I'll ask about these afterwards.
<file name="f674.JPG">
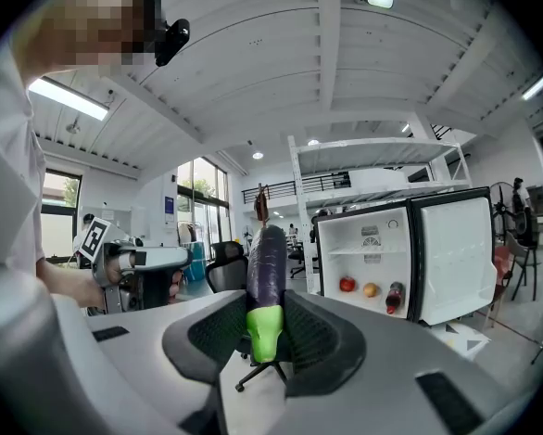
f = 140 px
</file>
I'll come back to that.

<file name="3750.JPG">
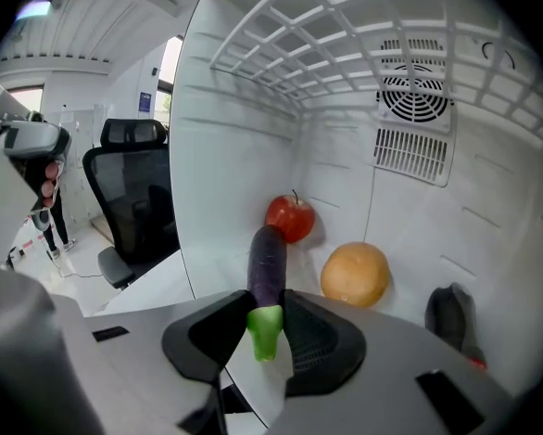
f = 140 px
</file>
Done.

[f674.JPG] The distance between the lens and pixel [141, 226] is 2.36 meters.
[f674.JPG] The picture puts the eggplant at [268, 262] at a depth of 0.11 meters.
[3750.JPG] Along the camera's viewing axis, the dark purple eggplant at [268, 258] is 0.11 meters out.
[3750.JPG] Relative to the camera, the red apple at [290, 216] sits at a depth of 0.21 meters.
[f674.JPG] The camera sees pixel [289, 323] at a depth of 0.09 meters.
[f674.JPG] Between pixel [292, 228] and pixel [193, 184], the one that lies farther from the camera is pixel [292, 228].
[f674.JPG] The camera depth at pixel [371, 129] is 3.96 meters.
